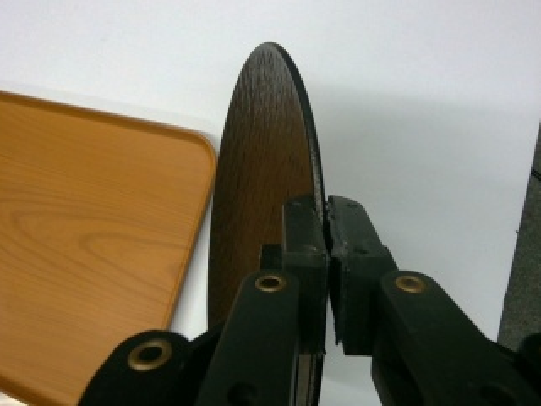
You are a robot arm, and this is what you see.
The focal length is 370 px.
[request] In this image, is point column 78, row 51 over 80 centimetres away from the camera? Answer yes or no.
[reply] No
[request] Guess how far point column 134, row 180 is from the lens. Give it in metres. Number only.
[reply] 0.351
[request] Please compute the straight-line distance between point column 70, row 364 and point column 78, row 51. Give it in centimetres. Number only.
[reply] 31.9
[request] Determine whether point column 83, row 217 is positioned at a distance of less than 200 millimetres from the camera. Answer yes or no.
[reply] No
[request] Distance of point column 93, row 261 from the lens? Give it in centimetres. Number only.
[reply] 34.4
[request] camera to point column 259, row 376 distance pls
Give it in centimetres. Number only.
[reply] 5.1
